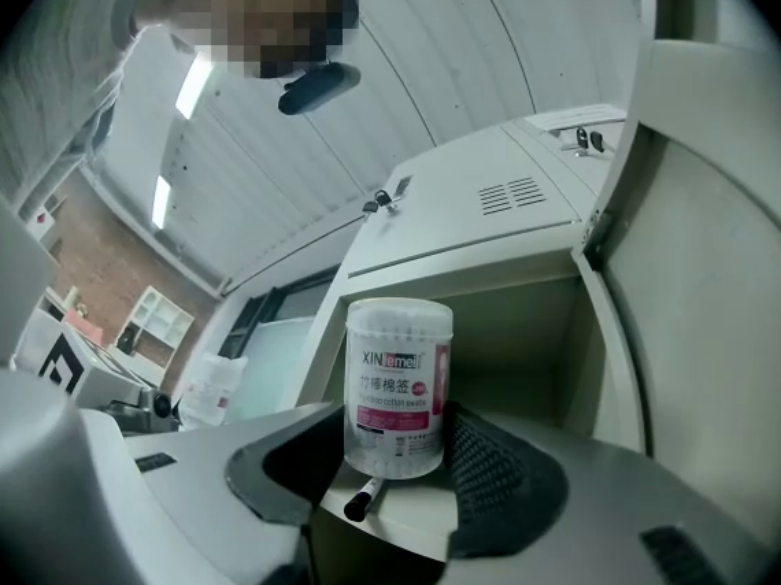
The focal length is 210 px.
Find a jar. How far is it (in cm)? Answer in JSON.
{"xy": [398, 382], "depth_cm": 7.7}
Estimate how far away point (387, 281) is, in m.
0.219
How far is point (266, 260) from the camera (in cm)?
265.7
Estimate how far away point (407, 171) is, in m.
0.425
